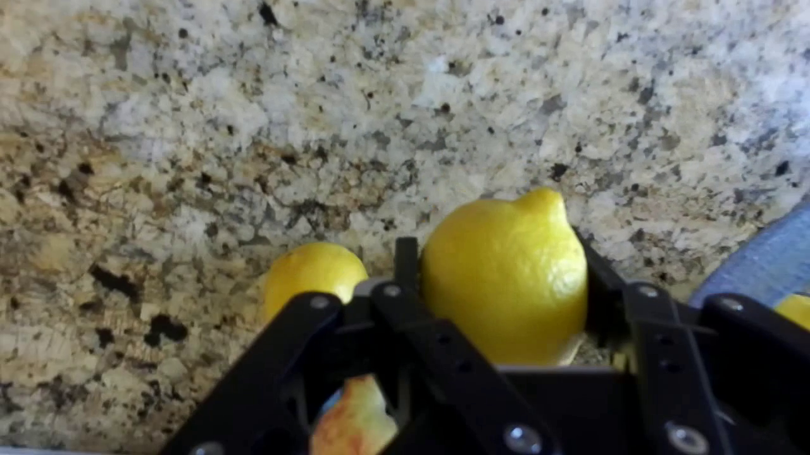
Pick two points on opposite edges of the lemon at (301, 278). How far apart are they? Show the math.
Actual size ≈ 5.1 cm
Edge pixels: (264, 288), (362, 264)
Size in the image = √((362 − 264)² + (288 − 264)²) = 101 px
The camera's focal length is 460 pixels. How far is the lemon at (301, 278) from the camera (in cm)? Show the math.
Depth = focal length × actual size ÷ size in the image = 460 × 5.1 ÷ 101 = 23.2 cm
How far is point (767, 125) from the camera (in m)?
0.251
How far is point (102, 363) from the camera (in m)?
0.296
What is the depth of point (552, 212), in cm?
14.7
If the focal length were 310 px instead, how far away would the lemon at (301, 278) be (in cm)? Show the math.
Depth = focal length × actual size ÷ size in the image = 310 × 5.1 ÷ 101 = 15.7 cm
